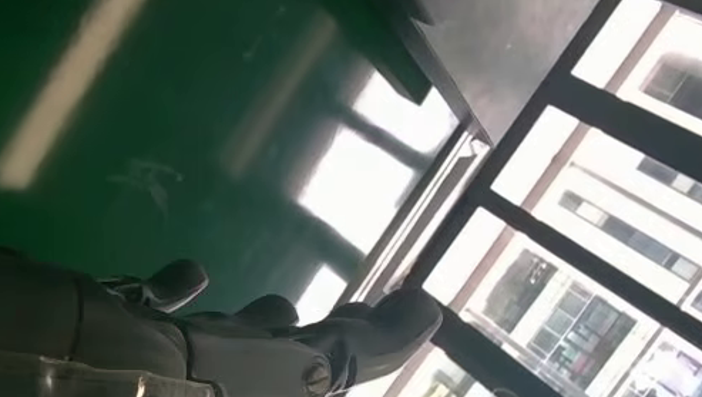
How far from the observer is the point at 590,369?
2.172 meters

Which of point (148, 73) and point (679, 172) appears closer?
point (148, 73)

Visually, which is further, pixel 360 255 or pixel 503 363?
pixel 503 363

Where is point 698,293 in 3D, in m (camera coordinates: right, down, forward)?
(1.090, 0.297, 2.108)

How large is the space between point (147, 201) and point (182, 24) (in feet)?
0.345

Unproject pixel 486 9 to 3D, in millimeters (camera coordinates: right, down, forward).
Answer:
(95, -135, 443)

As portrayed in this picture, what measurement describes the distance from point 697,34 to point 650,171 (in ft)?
1.586

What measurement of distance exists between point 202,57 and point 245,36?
0.099 feet

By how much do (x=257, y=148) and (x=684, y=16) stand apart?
2.172 meters

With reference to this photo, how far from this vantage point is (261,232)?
0.451 metres

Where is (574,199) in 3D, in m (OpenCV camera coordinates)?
(0.753, 0.000, 2.205)

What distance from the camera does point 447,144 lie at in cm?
63.6

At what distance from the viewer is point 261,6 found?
0.324 meters

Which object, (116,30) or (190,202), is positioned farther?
(190,202)

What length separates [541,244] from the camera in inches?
85.72

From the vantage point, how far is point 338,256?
0.581 m

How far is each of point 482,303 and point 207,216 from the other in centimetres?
196.7

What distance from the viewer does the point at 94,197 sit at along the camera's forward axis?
0.304m

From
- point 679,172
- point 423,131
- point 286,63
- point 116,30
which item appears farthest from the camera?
point 679,172

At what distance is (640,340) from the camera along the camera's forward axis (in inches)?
84.19

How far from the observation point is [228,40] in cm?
31.9

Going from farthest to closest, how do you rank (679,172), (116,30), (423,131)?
(679,172)
(423,131)
(116,30)

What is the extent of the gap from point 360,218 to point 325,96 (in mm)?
182
